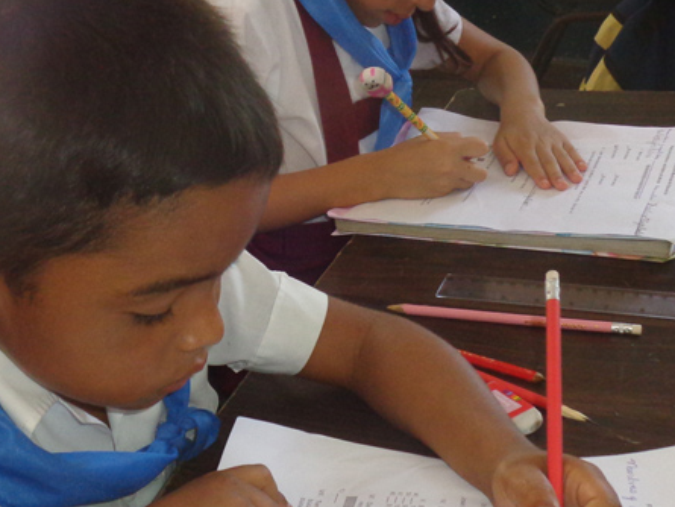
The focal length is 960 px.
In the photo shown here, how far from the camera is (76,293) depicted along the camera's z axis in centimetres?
65

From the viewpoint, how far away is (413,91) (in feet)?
5.94

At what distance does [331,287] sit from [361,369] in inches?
6.4

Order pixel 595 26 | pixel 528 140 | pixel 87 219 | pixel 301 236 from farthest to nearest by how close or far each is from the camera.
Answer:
pixel 595 26, pixel 301 236, pixel 528 140, pixel 87 219

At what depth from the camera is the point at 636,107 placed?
1.39 metres

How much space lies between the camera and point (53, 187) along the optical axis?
0.60 m

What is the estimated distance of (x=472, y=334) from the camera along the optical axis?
0.92 m

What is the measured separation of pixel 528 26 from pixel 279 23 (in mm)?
2662

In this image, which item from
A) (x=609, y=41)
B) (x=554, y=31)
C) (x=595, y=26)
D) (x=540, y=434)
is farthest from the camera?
(x=595, y=26)

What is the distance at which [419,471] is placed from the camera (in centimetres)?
76

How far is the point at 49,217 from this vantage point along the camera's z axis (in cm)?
62

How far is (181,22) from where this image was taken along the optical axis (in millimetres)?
654

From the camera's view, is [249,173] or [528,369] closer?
[249,173]

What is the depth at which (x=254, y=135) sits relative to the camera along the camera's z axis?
68 centimetres

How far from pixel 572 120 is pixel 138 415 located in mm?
767

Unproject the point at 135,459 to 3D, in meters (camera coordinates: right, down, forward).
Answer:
(-0.17, 0.17, 0.78)

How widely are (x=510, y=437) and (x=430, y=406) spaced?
8cm

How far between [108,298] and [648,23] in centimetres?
180

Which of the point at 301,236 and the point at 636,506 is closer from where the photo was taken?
the point at 636,506

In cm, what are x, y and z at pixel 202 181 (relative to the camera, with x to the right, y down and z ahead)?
(-9, -5, 64)

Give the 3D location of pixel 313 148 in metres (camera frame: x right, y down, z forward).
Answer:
(-0.04, -0.15, 1.39)

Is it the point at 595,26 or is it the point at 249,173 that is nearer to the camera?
the point at 249,173

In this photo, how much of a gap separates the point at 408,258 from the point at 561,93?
0.53 meters
